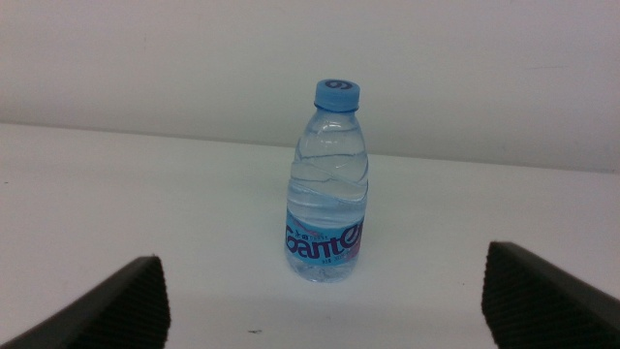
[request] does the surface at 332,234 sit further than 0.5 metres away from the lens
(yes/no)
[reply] no
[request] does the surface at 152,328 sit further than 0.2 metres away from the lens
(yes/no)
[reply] no
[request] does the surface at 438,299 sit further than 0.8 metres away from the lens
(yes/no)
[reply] no
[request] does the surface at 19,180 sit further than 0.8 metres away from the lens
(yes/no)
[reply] no
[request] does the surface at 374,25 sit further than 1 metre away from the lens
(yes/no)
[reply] no
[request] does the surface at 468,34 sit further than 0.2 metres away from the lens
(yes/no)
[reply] yes
